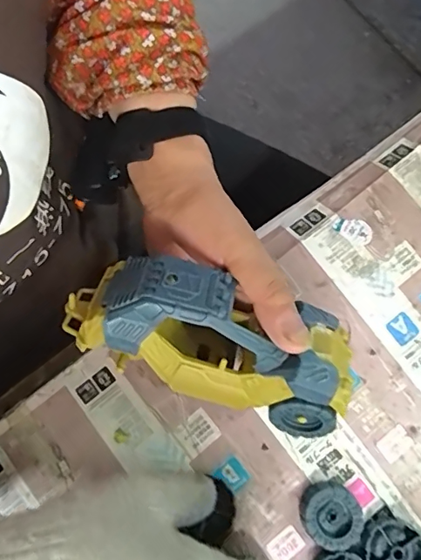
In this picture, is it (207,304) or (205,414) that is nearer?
(207,304)

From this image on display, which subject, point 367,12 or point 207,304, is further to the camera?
point 367,12

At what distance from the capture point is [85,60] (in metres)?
0.316

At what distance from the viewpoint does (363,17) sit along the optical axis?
1.251 m

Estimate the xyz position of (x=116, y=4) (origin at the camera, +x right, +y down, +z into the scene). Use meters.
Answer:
(-0.060, -0.177, 0.296)

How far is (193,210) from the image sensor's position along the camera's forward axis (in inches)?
11.70

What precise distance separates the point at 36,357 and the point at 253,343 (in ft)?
0.851

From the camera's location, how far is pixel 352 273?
383 mm

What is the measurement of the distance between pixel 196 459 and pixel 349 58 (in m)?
1.167

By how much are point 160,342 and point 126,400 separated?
91 mm

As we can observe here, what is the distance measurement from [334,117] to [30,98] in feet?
3.494

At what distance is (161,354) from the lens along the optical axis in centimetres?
28.7

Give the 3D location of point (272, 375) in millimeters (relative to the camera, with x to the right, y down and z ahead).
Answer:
(33, 52, 283)

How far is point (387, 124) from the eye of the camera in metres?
1.193

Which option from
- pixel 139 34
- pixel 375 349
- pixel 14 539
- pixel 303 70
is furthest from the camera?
pixel 303 70

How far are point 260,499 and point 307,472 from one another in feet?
0.123

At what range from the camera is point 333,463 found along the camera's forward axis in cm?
36.2

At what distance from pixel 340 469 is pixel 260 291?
0.163 m

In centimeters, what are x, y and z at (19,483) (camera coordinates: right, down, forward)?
(-13.1, 13.9, 34.0)

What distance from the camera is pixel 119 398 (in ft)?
1.154

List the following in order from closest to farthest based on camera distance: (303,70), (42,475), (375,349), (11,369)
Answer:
(42,475), (375,349), (11,369), (303,70)

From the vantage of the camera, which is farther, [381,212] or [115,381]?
[381,212]

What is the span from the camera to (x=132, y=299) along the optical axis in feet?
0.884
